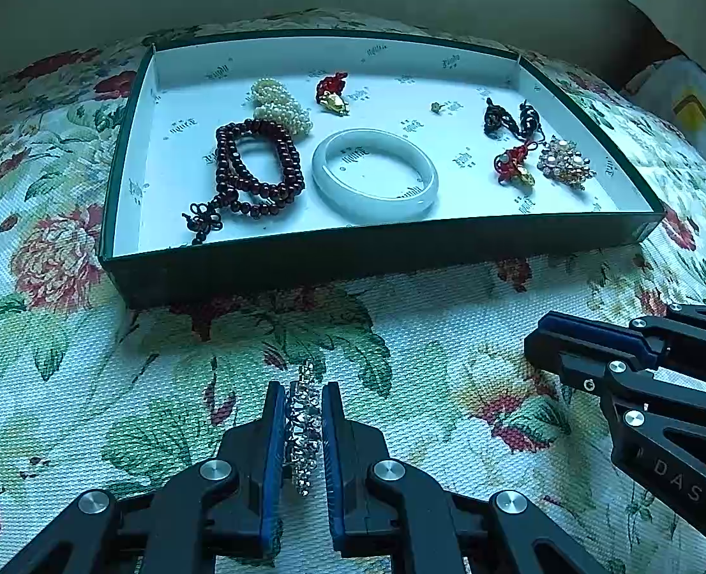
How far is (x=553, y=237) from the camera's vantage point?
0.620 ft

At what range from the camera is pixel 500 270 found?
0.631ft

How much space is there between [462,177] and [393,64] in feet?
0.468

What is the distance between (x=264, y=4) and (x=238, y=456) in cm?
54.1

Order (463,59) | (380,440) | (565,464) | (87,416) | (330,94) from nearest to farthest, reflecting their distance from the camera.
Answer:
(380,440) → (87,416) → (565,464) → (330,94) → (463,59)

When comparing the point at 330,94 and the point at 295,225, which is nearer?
the point at 295,225

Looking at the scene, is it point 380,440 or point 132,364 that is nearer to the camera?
point 380,440

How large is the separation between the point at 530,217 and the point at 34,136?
32.3 centimetres

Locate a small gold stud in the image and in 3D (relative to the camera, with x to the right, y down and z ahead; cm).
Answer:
(436, 108), at (6.5, -13.2, 26.8)

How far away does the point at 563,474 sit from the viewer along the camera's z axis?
0.137 meters

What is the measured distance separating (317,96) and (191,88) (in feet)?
0.310

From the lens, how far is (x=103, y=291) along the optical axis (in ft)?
0.485

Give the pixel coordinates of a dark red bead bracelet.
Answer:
[258,173]

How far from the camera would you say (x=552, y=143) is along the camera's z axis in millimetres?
257

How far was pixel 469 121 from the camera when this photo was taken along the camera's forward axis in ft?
0.891

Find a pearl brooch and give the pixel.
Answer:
(566, 161)

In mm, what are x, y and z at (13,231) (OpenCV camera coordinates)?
(-186, -33, 156)

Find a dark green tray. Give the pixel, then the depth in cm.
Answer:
[368,263], 16.4 cm

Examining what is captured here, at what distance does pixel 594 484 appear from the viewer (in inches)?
5.35

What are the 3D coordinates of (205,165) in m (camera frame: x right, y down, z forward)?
(-0.080, -0.068, 0.199)

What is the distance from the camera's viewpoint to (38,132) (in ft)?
0.675

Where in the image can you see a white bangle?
[374,173]
